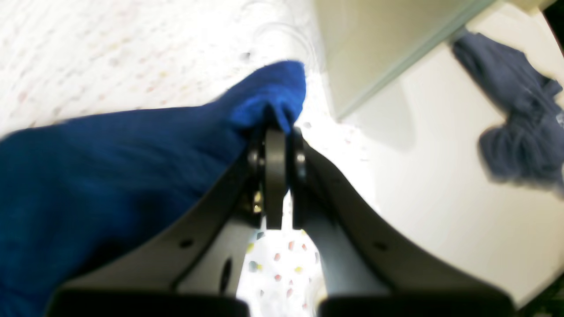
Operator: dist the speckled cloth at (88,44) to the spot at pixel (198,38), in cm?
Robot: 14.3 cm
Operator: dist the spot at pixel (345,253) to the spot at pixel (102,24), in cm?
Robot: 42.9 cm
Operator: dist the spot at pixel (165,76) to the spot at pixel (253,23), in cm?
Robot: 17.3 cm
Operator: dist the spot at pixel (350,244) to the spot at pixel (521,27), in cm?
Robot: 97.7 cm
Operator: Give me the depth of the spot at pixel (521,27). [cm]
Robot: 66.6 cm
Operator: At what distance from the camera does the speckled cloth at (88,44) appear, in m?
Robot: 0.317 m
